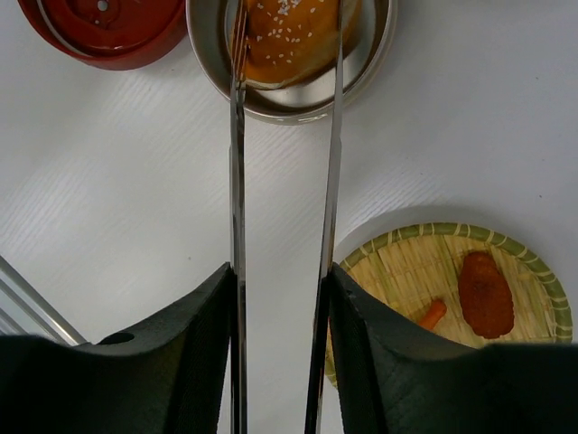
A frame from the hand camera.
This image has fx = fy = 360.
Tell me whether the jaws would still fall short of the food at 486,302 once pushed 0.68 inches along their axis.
Yes.
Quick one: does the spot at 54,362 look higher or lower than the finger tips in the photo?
Lower.
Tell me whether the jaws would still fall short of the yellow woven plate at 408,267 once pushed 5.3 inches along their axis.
No.
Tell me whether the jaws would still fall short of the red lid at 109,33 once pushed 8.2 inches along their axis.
No.
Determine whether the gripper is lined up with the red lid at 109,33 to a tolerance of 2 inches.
No.
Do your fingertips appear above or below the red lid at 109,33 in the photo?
Below.
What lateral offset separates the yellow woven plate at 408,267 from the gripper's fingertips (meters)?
Right by 0.090 meters.
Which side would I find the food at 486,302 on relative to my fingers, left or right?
Right.
